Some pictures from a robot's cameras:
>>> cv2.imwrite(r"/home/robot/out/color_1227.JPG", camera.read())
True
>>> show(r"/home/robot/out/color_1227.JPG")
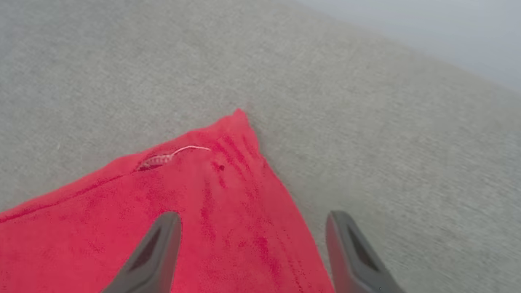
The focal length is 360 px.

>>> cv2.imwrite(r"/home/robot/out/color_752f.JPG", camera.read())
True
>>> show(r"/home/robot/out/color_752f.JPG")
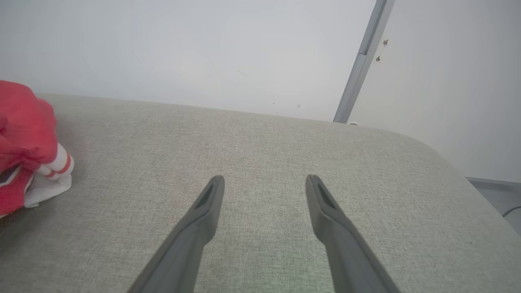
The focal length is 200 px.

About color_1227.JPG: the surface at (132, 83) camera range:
0.266 m
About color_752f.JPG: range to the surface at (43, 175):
0.151 m
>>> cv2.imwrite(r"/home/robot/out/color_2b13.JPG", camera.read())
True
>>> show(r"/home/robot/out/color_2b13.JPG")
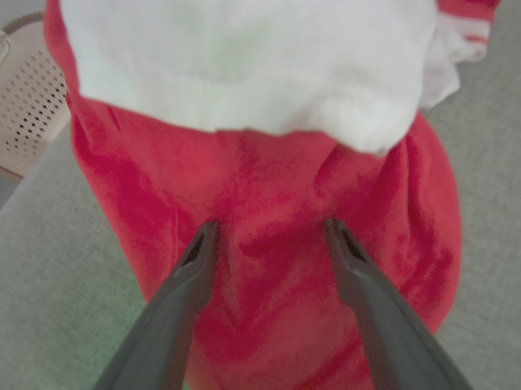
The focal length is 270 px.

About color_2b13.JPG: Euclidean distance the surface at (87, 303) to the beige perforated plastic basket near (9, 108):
0.506 m
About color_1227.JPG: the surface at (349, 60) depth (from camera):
0.286 m
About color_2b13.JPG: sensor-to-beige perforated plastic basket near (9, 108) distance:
0.445 m
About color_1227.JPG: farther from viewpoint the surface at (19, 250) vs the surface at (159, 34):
The surface at (159, 34)
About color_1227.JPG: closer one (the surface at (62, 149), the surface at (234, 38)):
The surface at (62, 149)
